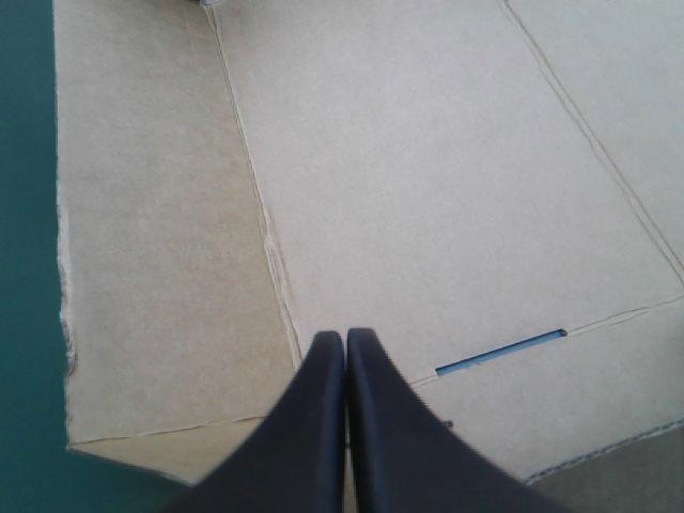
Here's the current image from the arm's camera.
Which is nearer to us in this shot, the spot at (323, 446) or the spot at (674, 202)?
the spot at (323, 446)

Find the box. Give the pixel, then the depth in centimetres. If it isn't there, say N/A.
(428, 160), 28.9 cm

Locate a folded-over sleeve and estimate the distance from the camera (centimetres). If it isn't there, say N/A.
N/A

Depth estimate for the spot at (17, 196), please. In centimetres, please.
about 31.2 cm

